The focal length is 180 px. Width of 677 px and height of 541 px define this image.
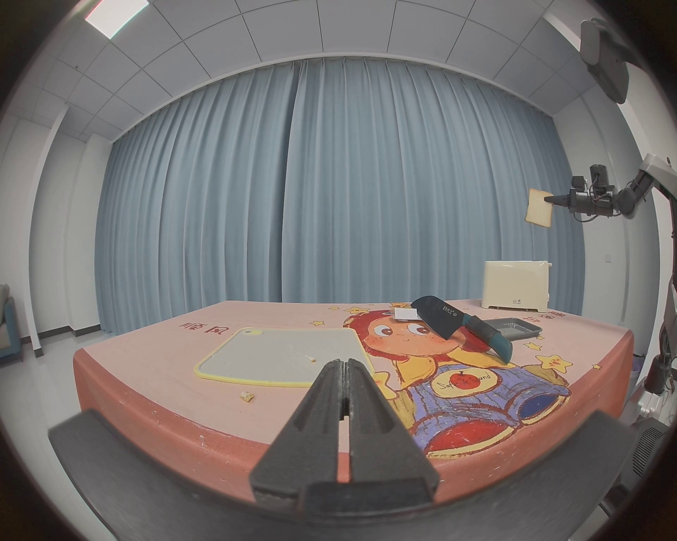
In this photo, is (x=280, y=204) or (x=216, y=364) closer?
(x=216, y=364)

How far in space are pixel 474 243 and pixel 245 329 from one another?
143.7 centimetres

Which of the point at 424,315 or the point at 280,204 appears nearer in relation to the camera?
the point at 424,315

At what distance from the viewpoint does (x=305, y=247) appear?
117.0 cm

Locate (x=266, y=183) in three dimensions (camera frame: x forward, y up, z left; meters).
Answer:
(1.144, 0.589, 0.498)

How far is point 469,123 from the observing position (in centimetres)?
109.3

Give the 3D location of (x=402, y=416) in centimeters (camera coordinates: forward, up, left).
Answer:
(14.7, -14.8, -6.4)

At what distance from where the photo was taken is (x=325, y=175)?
1.152m

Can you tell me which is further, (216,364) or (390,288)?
(390,288)

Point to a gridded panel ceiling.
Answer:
(353, 29)

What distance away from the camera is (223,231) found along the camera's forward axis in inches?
46.23

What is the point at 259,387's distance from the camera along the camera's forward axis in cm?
19.3

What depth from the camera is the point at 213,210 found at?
1.187 m

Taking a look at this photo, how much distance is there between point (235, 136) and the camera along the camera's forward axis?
3.721 feet

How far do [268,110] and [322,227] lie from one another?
1132 millimetres

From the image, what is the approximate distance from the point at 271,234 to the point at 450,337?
1109 millimetres

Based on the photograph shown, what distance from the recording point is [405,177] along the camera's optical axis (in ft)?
3.687

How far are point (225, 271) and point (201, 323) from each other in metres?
0.915
